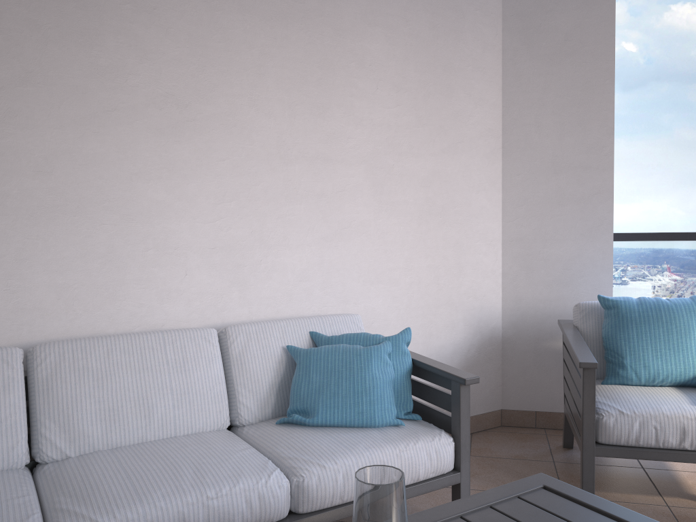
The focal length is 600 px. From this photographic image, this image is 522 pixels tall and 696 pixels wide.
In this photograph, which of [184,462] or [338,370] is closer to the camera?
[184,462]

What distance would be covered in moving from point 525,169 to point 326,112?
1.25m

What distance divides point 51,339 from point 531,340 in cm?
244

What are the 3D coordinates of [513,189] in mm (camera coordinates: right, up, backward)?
(929, 399, -3385)

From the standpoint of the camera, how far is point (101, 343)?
2119mm

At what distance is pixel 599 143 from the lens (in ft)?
10.7

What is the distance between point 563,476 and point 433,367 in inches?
38.5

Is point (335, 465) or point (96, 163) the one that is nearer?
point (335, 465)

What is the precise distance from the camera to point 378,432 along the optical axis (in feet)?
7.07

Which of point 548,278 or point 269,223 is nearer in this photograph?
point 269,223

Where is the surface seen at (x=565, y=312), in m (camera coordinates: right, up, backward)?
(1.21, -0.29, -3.36)

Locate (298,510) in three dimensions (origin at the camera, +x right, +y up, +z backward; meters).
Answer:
(-0.16, -0.78, -1.88)

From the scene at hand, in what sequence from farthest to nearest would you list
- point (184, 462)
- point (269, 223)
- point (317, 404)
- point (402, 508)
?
point (269, 223), point (317, 404), point (184, 462), point (402, 508)

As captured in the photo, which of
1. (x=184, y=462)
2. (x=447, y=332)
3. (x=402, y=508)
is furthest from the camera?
(x=447, y=332)

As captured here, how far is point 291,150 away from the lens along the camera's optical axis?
106 inches

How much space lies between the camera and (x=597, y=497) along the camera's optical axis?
1.47 metres

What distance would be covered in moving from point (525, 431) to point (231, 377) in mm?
1850

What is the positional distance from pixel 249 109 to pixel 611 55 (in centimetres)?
200

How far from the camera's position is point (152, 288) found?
2398mm

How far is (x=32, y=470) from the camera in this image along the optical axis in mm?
2039

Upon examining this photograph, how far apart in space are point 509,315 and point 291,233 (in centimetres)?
144

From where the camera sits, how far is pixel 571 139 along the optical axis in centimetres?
330

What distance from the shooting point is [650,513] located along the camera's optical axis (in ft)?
7.83
